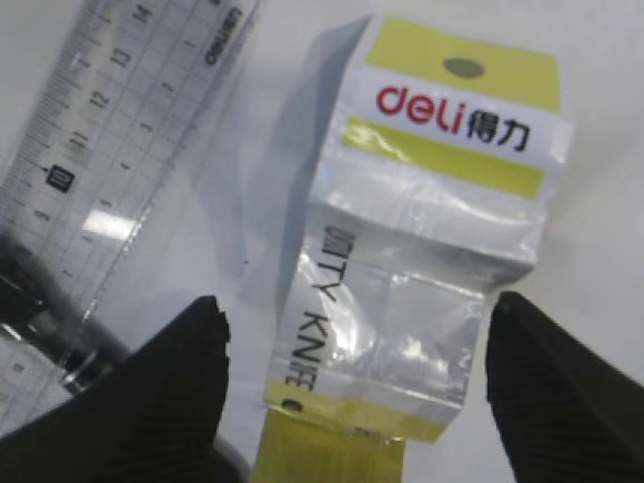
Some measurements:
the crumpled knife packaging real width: 1.5 in
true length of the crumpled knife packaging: 3.3 in
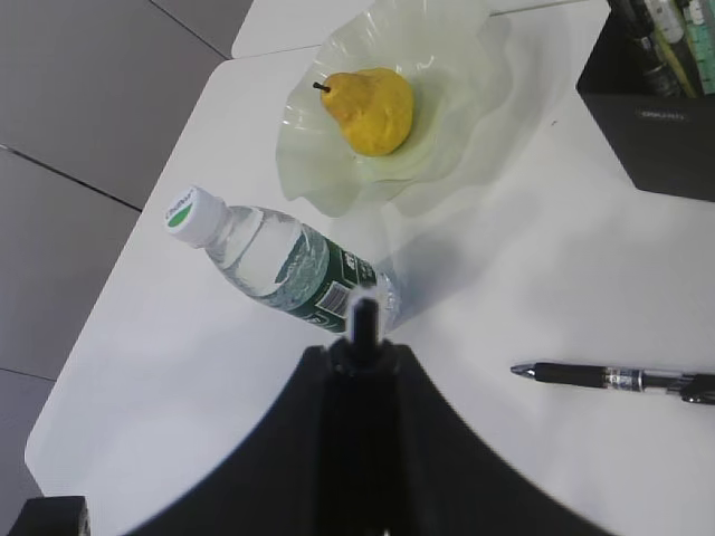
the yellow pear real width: 2.7 in
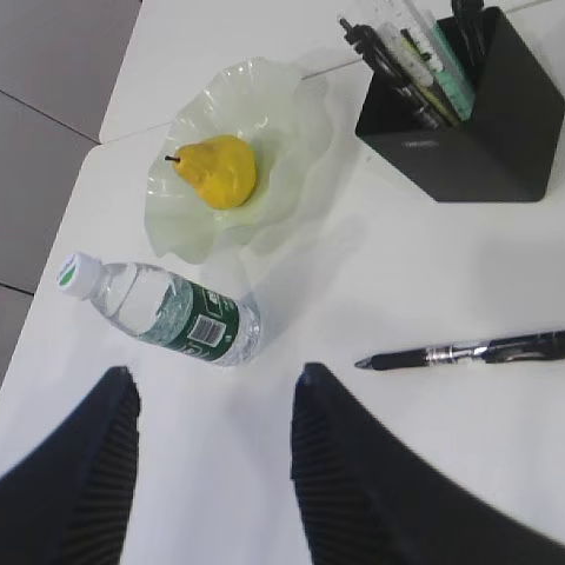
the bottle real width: 2.3 in
